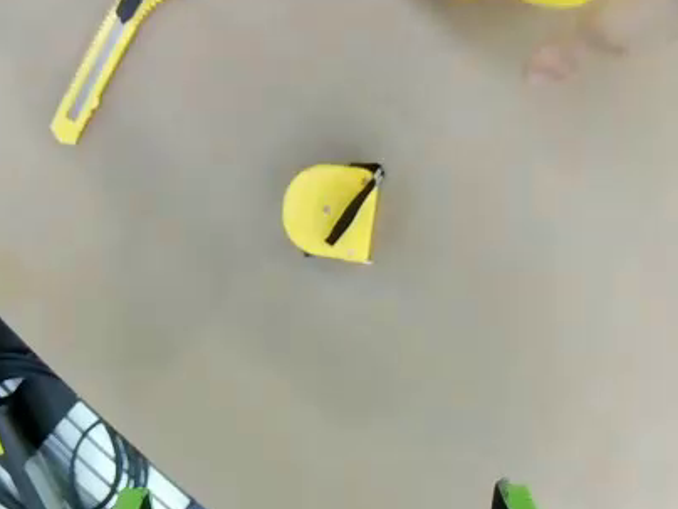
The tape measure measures 0.058 meters across.
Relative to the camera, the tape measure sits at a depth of 0.374 meters.
